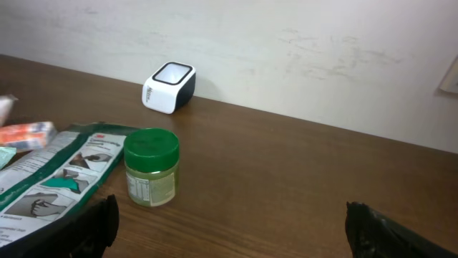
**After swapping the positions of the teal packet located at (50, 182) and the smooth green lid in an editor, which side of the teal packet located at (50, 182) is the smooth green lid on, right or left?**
left

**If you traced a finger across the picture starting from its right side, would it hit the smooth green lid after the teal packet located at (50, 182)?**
no

